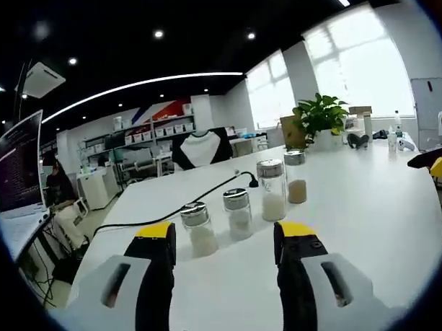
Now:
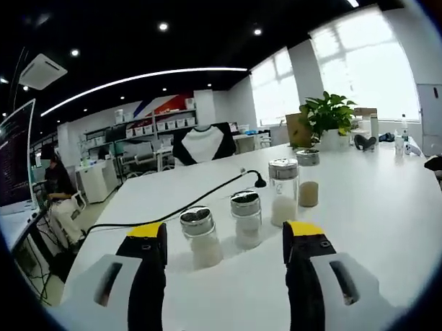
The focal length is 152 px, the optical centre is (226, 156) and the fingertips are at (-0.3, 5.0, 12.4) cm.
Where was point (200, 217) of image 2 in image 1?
[197, 210]
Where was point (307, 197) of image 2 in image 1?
[296, 194]
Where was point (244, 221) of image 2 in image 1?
[235, 215]
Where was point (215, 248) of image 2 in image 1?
[210, 239]
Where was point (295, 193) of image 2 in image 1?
[283, 190]
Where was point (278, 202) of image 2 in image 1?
[268, 199]
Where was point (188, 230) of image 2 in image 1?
[187, 221]
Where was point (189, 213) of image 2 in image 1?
[187, 207]
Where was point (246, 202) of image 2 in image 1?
[236, 197]
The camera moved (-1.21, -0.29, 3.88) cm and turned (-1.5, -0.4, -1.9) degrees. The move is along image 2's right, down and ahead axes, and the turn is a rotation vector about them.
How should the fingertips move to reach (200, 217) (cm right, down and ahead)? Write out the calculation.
Same point in image 1: (197, 210)
Lens distortion: too large to triangulate
Depth by eye ≈ 17.6 cm
Right of the camera ≈ -3.2 cm
Down from the camera ≈ 7.5 cm
From the fingertips = (right, down, depth) − fingertips = (-3.2, 7.5, 17.6) − (-0.3, 5.0, 12.4) = (-2.9, 2.5, 5.2) cm
Between the fingers? no
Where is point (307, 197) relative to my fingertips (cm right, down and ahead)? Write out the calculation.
Same point in image 1: (296, 194)
Lens distortion: too large to triangulate
Depth by eye ≈ 29.2 cm
Right of the camera ≈ 17.9 cm
Down from the camera ≈ 8.9 cm
From the fingertips = (right, down, depth) − fingertips = (17.9, 8.9, 29.2) − (-0.3, 5.0, 12.4) = (18.2, 3.9, 16.8) cm
Between the fingers? no
